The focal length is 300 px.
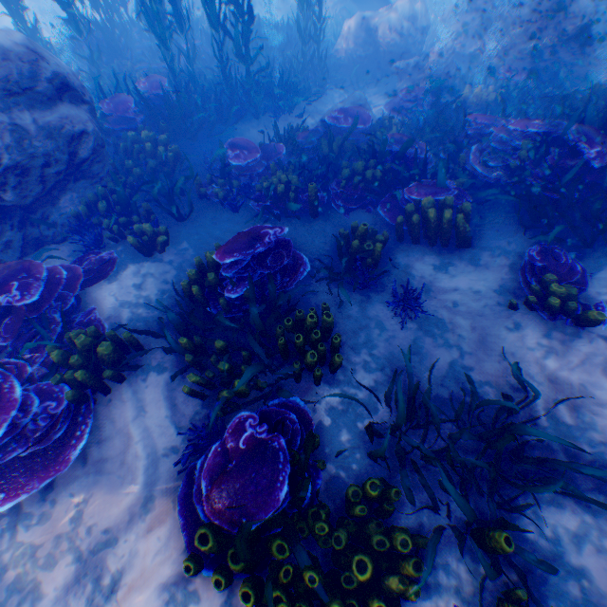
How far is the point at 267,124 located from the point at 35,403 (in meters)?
9.06

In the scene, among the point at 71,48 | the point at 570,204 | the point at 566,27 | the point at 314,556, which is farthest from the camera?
the point at 71,48

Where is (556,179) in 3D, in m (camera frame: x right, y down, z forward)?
(4.07, -1.99, 4.88)

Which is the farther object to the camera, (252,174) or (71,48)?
(71,48)

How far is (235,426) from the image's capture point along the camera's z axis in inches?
121

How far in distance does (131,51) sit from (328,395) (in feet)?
42.8

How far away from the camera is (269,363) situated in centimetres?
425

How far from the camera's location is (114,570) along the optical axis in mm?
2986

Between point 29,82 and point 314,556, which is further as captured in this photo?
point 29,82

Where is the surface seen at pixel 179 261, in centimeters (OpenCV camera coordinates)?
(-228, -78, 560)

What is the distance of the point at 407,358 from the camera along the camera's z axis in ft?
13.1

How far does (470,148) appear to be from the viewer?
6.55 metres

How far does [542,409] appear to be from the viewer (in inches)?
139

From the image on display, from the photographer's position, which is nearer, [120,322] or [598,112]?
[120,322]

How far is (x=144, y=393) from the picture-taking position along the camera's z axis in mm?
4086

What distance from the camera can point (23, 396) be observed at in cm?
334

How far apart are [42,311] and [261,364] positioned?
3.17 meters

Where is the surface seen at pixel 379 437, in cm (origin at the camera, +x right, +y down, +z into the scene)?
(93, 163, 369)

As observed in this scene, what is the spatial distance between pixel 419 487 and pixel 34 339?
17.5ft

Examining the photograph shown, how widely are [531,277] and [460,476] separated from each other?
2776 millimetres

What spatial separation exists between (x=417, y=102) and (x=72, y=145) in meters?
9.13

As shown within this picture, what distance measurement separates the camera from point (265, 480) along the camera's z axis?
2.71 m

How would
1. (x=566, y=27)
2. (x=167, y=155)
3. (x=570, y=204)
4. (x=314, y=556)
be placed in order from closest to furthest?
(x=314, y=556) < (x=570, y=204) < (x=167, y=155) < (x=566, y=27)
